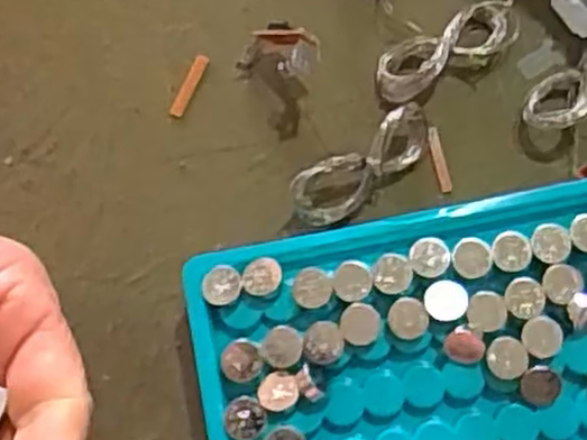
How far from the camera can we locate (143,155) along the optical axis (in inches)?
10.78

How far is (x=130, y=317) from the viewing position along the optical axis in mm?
263

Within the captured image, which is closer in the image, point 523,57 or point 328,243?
point 328,243

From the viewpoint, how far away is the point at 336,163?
0.256 meters

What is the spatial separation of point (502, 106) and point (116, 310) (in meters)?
0.139

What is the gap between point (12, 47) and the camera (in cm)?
28.1

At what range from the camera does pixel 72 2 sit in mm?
284

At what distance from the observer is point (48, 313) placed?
0.747 ft

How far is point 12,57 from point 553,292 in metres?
0.186

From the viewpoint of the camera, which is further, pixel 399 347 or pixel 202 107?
pixel 202 107

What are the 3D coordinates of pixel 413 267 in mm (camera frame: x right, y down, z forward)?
(34, 13, 235)

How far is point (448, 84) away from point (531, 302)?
0.082 metres

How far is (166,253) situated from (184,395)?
0.044 m

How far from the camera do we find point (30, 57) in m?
0.281

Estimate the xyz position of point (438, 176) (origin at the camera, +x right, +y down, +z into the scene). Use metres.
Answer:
(0.047, -0.014, 0.269)

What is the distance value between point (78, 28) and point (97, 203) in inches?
2.36

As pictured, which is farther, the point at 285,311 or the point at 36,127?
the point at 36,127

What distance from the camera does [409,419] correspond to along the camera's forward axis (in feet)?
0.765

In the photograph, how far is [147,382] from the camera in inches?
10.18

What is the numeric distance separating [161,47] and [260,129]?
44 millimetres

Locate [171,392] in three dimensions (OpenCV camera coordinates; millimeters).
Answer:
(-37, 52, 258)
